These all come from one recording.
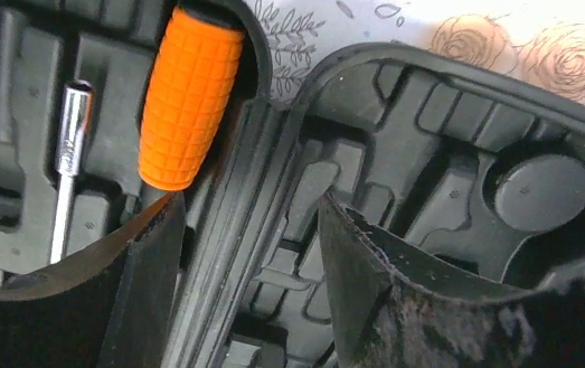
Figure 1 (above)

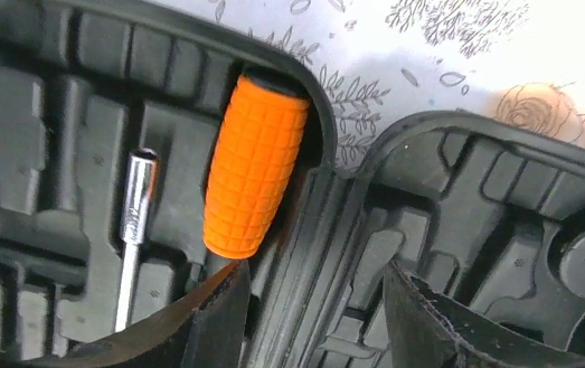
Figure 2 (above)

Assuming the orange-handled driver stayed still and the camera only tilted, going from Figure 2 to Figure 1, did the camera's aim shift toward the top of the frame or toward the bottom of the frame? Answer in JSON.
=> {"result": "toward the bottom of the frame"}
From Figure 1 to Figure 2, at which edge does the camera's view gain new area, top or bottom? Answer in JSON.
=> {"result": "top"}
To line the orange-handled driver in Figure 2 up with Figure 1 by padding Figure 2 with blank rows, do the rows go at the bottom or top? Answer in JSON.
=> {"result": "bottom"}
